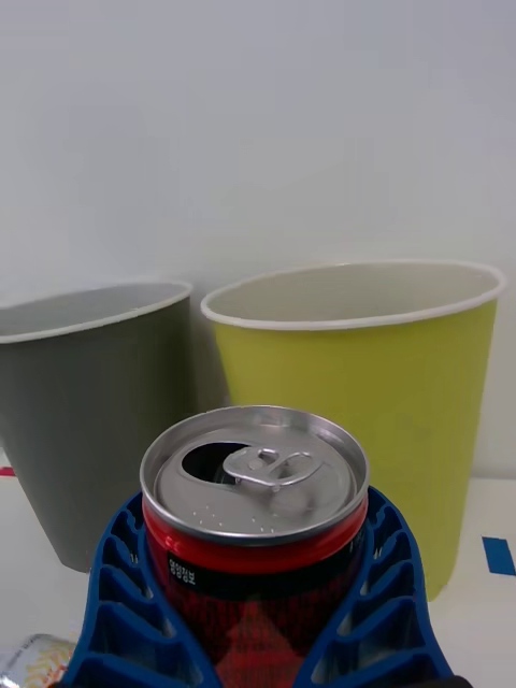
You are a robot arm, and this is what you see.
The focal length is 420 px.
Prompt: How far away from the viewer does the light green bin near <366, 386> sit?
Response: 0.232 m

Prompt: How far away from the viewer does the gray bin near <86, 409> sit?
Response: 0.315 m

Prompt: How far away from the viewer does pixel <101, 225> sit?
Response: 0.442 m

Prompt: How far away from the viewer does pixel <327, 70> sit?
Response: 0.340 m

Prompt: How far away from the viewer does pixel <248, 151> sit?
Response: 0.378 m

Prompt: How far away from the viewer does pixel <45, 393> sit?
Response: 0.305 m

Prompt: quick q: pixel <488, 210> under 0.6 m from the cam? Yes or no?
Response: Yes

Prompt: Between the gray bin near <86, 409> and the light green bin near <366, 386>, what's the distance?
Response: 0.207 m

